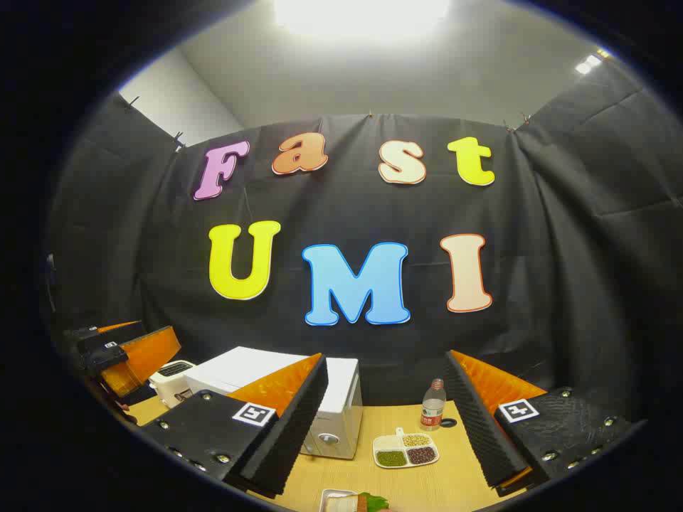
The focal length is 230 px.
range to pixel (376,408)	58.6 cm
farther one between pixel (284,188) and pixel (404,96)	pixel (404,96)
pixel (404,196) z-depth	73.1 cm
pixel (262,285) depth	72.5 cm
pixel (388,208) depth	72.9 cm
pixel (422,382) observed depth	60.2 cm
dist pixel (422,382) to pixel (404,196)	71.7 cm
